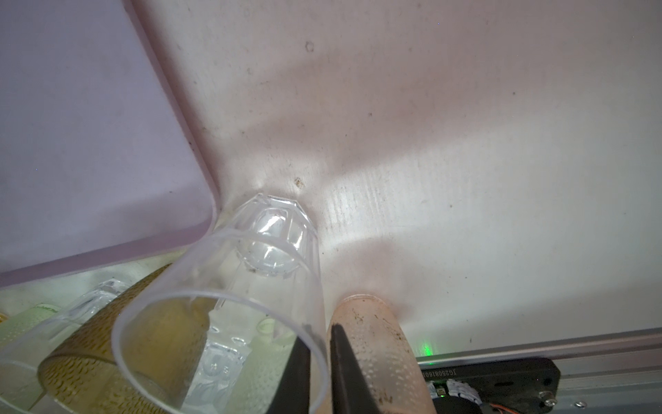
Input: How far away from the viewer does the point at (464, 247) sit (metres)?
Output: Approximately 0.167 metres.
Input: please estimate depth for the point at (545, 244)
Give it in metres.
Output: Approximately 0.163 metres.
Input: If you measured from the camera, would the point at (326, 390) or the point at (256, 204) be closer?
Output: The point at (326, 390).
